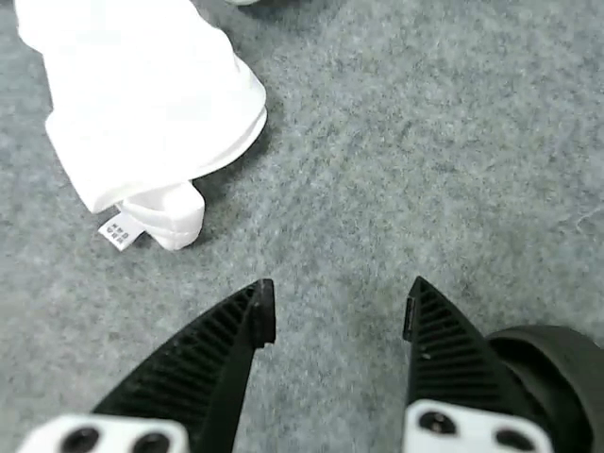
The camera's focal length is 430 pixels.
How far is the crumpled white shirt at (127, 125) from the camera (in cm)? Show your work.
True size ≈ 9.0 cm
Edge pixels: (45, 125), (264, 125)
Size in the image = 264 - 45 = 219 px
Depth = focal length * true size / size in the image = 430 * 9.0 / 219 = 17.7 cm
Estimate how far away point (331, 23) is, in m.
0.21
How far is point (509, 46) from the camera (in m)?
0.21
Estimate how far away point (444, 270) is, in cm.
19.6
